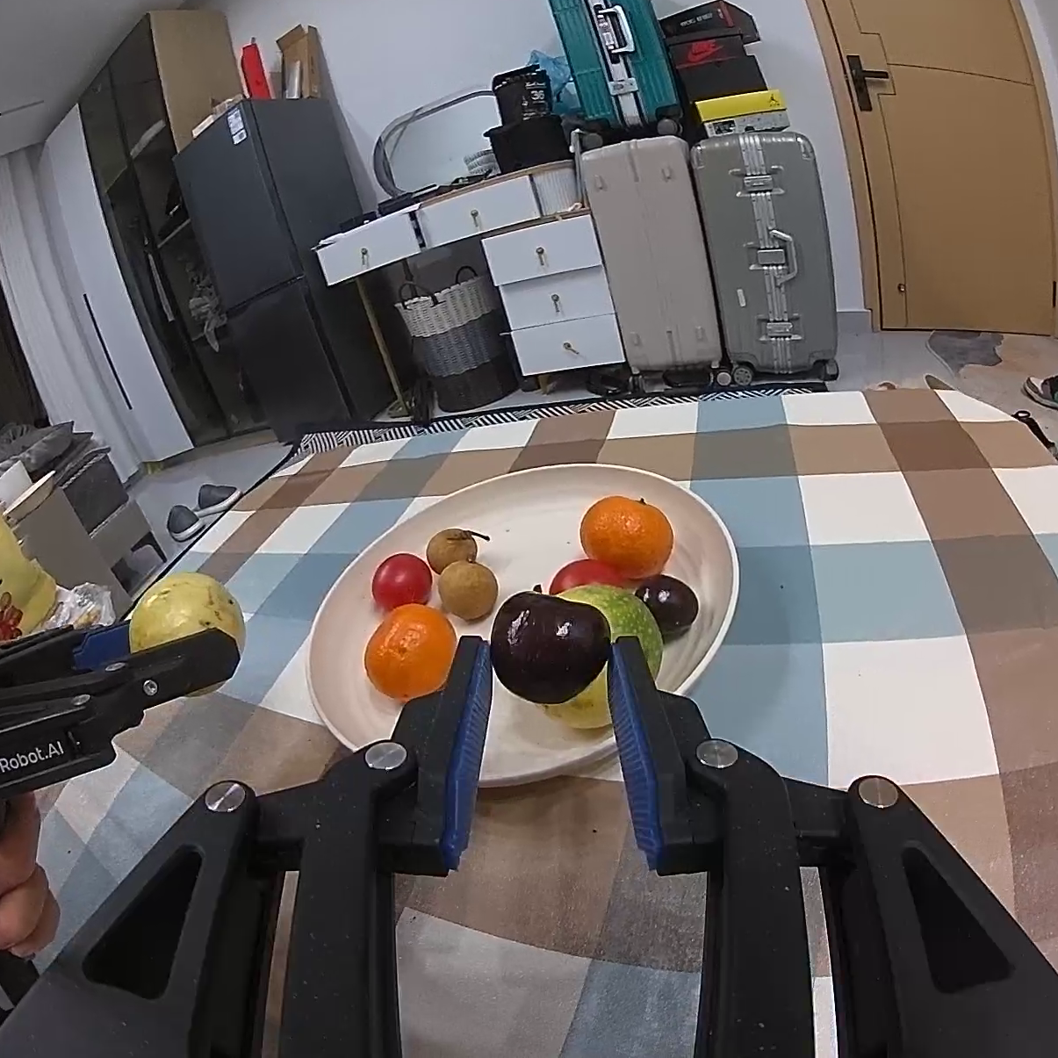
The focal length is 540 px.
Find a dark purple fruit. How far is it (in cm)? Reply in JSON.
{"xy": [670, 600], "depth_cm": 20.5}
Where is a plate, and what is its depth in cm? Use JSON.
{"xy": [529, 513], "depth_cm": 31.4}
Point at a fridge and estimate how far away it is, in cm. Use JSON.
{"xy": [265, 176], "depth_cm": 145.1}
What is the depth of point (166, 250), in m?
1.831
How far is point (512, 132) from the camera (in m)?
1.279
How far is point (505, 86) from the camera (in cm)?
119.2
